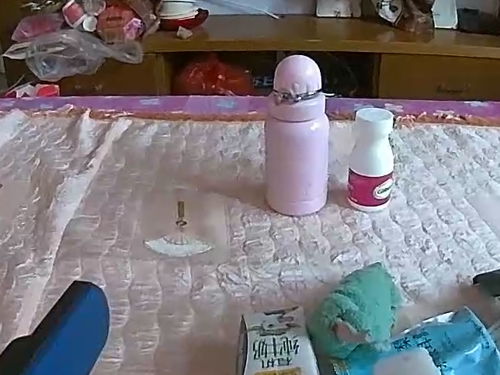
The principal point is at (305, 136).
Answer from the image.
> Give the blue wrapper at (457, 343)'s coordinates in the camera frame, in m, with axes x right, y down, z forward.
(0.106, 0.138, 0.307)
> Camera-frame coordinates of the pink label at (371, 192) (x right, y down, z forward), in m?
(0.069, 0.048, 0.515)
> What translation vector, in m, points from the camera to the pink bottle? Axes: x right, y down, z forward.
(-0.010, -0.018, 0.476)
